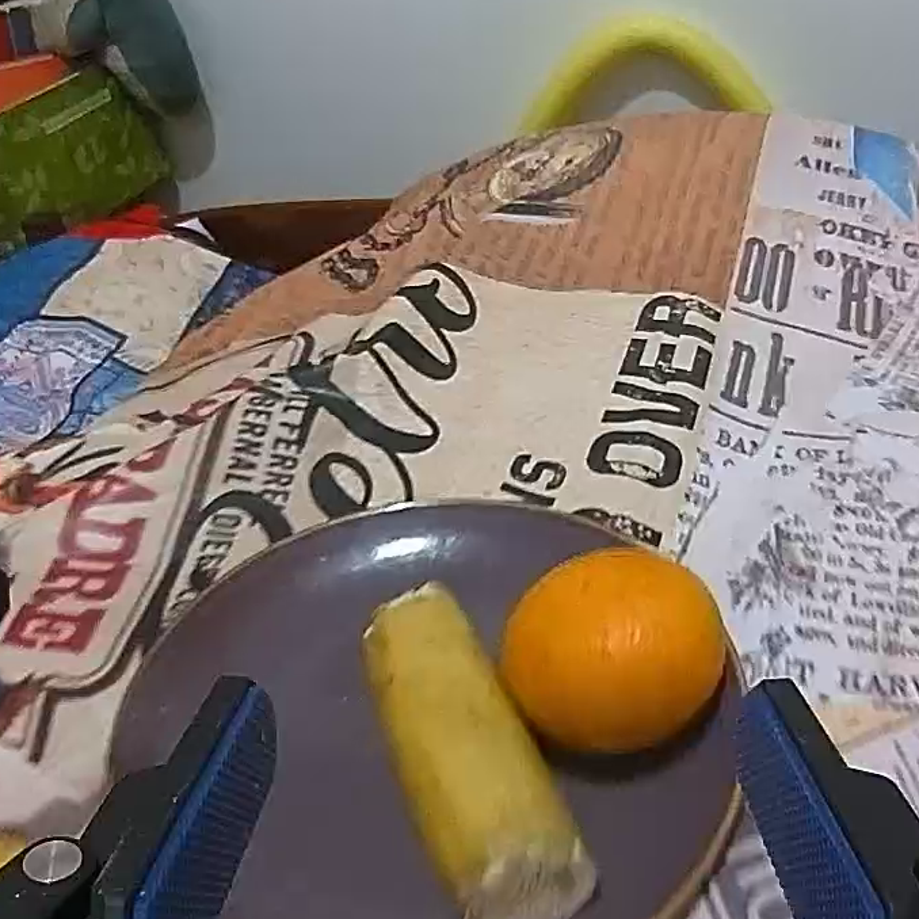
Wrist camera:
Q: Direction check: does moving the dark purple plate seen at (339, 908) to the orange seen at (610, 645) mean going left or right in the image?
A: Right.
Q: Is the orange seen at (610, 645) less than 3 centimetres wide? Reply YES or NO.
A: NO.
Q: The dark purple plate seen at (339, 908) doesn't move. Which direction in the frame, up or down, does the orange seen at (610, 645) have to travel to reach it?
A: Down.
